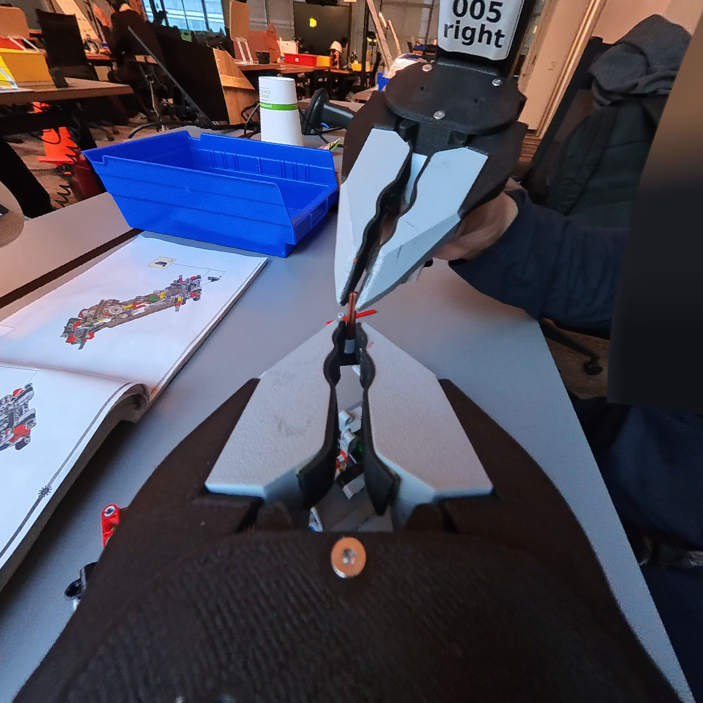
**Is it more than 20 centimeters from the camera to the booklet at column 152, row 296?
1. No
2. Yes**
2.

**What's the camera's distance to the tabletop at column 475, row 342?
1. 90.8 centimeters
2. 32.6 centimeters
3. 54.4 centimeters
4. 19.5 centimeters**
2.

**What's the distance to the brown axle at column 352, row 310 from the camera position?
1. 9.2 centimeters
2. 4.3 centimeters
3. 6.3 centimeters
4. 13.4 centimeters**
4.

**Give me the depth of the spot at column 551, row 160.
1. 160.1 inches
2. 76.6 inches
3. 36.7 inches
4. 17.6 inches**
3.

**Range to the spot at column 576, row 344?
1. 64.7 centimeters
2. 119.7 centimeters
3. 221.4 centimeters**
2.

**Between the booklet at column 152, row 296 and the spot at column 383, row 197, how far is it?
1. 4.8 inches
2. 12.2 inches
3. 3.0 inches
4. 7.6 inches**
2.

